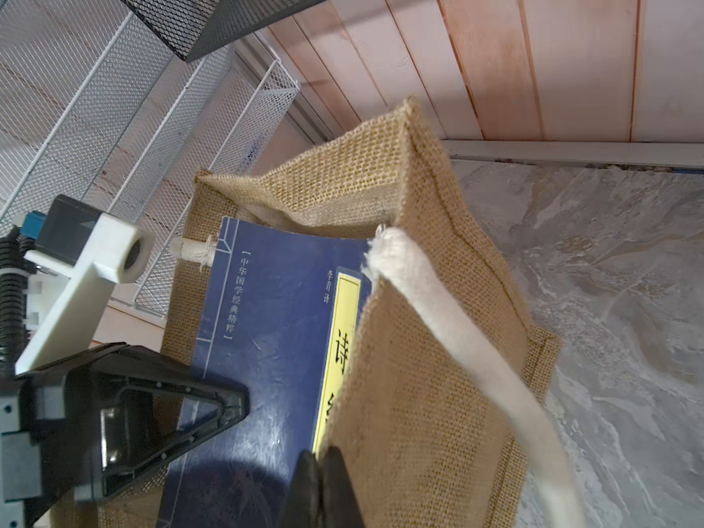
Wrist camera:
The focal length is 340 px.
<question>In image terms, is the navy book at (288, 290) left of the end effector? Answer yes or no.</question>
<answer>Yes</answer>
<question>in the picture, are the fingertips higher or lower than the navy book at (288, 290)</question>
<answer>Lower</answer>
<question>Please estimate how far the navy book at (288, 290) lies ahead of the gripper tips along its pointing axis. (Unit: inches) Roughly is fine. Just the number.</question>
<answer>4</answer>
